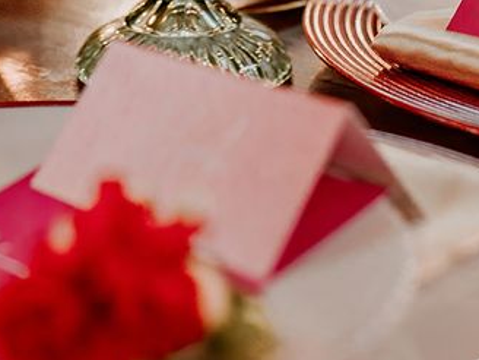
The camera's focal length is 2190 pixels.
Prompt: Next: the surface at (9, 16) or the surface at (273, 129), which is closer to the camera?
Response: The surface at (273, 129)

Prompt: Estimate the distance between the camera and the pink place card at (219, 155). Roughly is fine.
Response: 55 cm

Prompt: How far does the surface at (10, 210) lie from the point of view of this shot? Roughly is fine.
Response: 58 cm

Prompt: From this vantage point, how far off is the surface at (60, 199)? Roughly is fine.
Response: 58 cm

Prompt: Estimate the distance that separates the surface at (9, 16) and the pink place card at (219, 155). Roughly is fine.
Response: 28 cm

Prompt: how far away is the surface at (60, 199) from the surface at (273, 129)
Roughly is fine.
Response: 7 cm

